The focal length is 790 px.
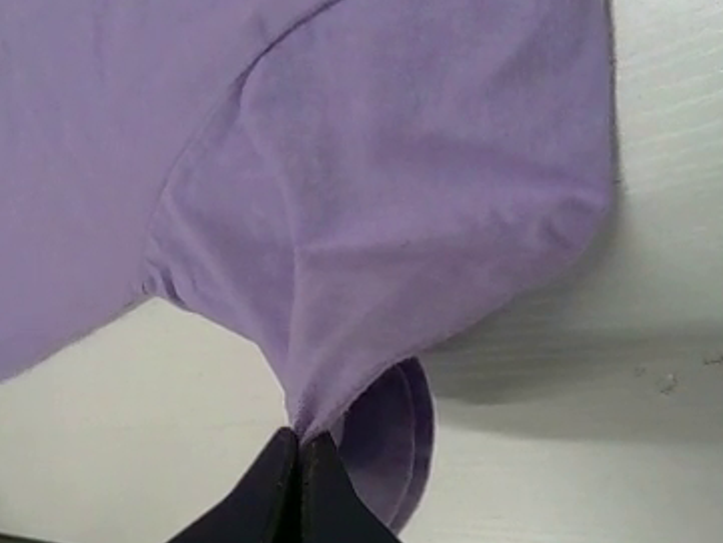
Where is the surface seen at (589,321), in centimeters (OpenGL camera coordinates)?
(6.0, -1.4, -20.9)

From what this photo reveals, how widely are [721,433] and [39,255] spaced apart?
293 millimetres

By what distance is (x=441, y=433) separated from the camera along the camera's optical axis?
0.261 meters

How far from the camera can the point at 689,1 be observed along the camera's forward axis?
16.5cm

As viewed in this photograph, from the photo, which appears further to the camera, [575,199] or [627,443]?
[627,443]

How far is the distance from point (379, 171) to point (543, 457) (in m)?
0.101

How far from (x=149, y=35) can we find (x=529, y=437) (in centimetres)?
17.2

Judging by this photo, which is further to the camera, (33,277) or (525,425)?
(33,277)

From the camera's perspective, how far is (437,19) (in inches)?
7.59

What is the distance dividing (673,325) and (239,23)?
0.143 meters

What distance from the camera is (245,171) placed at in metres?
0.250

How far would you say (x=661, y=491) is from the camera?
0.220m

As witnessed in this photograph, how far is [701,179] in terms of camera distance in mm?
178

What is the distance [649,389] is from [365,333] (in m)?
0.079

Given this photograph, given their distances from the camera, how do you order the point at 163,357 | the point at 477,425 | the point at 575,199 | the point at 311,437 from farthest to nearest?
the point at 163,357 > the point at 477,425 > the point at 575,199 > the point at 311,437

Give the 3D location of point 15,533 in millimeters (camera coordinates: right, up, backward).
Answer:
(-269, -203, -580)

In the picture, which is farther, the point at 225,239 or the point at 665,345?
the point at 225,239

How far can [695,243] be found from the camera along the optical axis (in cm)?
18.5

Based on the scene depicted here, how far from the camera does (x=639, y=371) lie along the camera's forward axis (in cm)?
20.7

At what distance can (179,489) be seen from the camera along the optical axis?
38.8 cm

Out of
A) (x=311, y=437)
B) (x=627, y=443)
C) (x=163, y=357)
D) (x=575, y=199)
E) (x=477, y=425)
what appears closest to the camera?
(x=311, y=437)

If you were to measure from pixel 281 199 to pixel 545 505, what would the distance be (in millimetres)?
128

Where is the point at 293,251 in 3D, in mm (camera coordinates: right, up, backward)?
(-21, 6, -246)
